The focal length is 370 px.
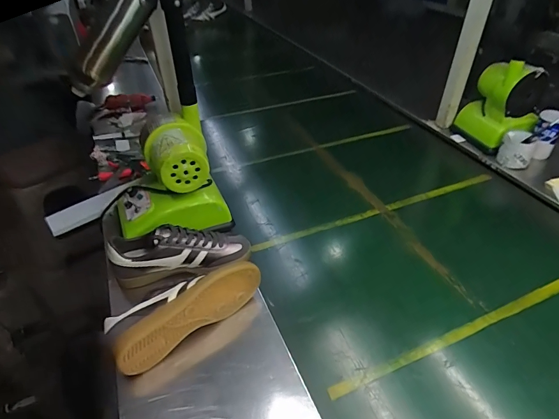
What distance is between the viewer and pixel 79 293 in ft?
5.467

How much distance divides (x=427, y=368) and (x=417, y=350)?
0.047 meters

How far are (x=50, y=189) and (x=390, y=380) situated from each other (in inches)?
57.99

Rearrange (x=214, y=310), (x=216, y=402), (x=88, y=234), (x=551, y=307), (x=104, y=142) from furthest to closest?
(x=88, y=234) > (x=104, y=142) > (x=551, y=307) > (x=214, y=310) > (x=216, y=402)

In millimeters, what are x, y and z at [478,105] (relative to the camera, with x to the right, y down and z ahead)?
(598, -312, 1100)

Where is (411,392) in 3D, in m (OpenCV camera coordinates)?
(0.206, 0.285, 0.566)

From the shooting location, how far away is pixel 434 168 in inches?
47.65

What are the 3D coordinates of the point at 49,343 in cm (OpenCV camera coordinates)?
(-67.6, 39.4, 108.0)

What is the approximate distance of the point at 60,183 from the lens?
1.542 meters

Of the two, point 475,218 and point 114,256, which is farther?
point 475,218

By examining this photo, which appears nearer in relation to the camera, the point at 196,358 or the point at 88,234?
the point at 196,358

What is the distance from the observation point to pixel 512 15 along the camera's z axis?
2109 millimetres

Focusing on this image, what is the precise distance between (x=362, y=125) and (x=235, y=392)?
92.9 cm

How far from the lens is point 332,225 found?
87.1cm

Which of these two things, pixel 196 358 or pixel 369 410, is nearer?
pixel 369 410

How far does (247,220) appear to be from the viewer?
35.24 inches

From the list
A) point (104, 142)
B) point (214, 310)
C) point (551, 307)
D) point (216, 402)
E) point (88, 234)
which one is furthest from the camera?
point (88, 234)

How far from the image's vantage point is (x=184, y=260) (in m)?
0.703

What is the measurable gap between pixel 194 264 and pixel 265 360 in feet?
0.767

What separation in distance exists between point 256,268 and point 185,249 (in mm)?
143

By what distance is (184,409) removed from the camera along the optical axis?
53.4 centimetres

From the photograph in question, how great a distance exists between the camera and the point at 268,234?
0.859 m

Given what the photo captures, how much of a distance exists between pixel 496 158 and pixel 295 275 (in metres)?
0.697
